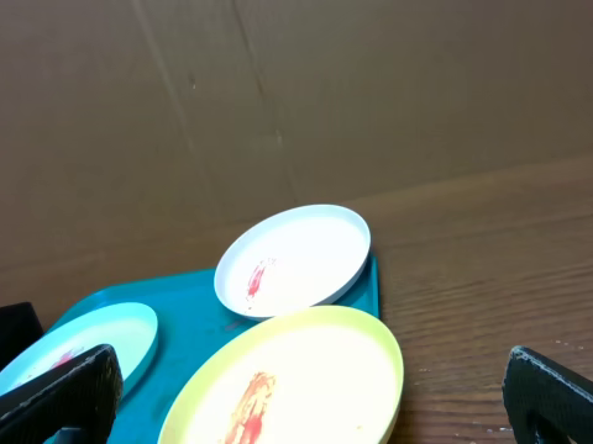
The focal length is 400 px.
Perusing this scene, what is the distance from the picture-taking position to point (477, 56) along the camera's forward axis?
1.663 ft

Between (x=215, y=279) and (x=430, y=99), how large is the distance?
1.220ft

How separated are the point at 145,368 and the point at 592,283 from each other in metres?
0.408

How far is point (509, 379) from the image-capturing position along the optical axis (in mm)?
91

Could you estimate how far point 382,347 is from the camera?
0.293 meters

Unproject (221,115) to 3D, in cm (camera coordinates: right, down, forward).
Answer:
(-11.3, -16.3, 61.3)

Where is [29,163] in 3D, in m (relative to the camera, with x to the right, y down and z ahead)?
(-0.472, -0.104, 0.718)

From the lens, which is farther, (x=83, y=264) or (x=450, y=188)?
(x=83, y=264)

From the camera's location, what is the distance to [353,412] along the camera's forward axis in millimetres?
271

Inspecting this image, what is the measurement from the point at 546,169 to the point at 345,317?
36.7 cm

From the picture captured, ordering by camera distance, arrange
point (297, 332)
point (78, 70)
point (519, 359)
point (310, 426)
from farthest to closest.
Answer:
point (78, 70) → point (297, 332) → point (310, 426) → point (519, 359)

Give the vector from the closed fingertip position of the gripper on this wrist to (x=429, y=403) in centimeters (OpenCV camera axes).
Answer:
(8.8, 9.1, 17.7)

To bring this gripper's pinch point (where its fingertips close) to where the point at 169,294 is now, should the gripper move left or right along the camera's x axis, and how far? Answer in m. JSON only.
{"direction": "left", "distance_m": 0.167}

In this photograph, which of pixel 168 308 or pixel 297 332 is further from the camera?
pixel 168 308

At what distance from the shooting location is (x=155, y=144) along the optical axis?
2.155 ft

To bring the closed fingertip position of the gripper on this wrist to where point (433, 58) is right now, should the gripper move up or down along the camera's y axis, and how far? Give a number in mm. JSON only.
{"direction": "up", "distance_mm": 250}

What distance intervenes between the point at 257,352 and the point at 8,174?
651 millimetres

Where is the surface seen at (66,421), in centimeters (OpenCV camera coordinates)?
(-4.4, 3.8, 7.8)

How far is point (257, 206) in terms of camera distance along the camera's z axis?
0.671 meters

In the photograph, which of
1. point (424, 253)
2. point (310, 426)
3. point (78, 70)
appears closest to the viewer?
point (310, 426)

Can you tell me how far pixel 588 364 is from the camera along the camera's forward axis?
25.8 centimetres

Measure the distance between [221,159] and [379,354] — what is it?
1.452 ft

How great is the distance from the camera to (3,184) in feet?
2.462

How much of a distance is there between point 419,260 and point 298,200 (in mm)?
275

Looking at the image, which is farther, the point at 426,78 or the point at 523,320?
the point at 426,78

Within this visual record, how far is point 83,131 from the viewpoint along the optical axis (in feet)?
2.199

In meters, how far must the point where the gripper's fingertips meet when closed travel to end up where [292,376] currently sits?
0.246
